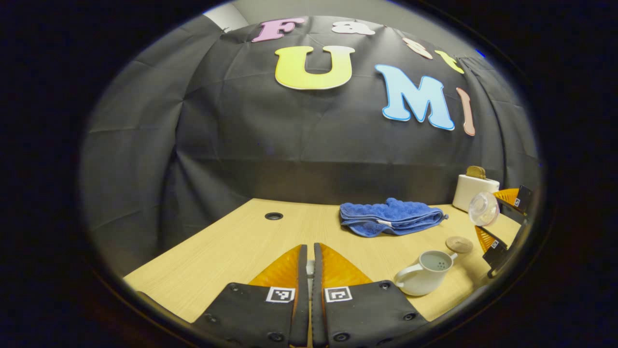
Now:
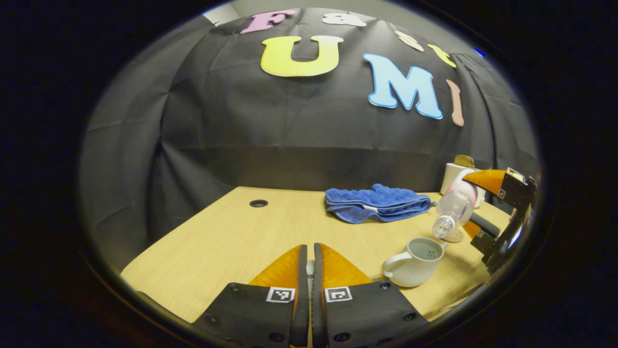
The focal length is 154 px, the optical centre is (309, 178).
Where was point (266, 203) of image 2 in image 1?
[281, 216]
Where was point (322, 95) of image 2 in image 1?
[336, 109]
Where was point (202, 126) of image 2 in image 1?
[218, 137]
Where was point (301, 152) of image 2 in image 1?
[317, 166]
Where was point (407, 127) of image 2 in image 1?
[420, 140]
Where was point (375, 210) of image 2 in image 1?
[389, 224]
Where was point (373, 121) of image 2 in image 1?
[387, 134]
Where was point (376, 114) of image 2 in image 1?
[390, 128]
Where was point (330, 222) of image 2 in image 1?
[344, 236]
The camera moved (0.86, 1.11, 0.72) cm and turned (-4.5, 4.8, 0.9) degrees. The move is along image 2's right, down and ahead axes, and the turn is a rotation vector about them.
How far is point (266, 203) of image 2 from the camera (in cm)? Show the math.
Same point in image 1: (281, 216)
Lens distortion: too large to triangulate
Depth by eye ~ 46.2 cm
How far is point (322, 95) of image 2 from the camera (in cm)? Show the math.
Same point in image 1: (336, 109)
Lens distortion: too large to triangulate
Depth by eye ~ 47.4 cm
